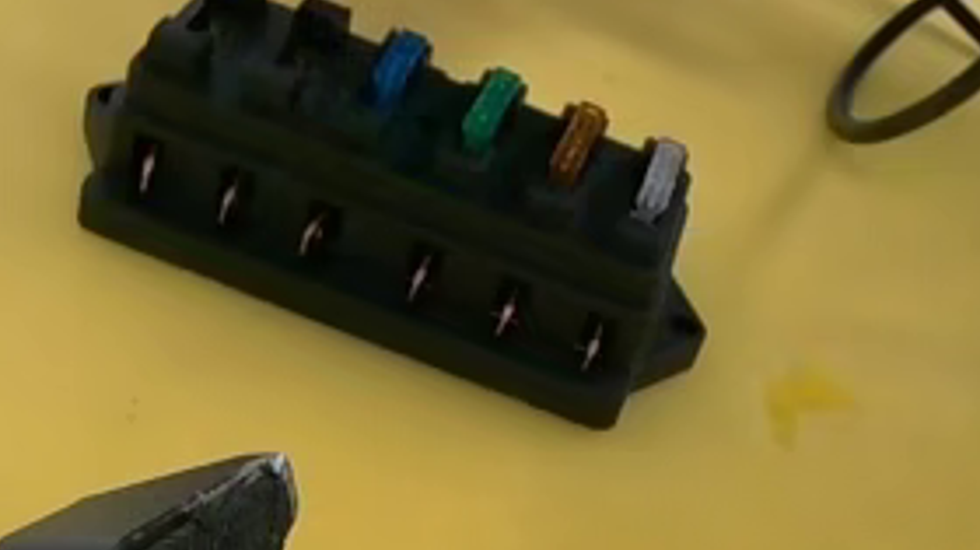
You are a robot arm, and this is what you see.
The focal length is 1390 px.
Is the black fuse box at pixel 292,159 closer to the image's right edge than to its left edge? no
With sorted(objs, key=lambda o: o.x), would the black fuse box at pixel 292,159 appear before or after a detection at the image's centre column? before
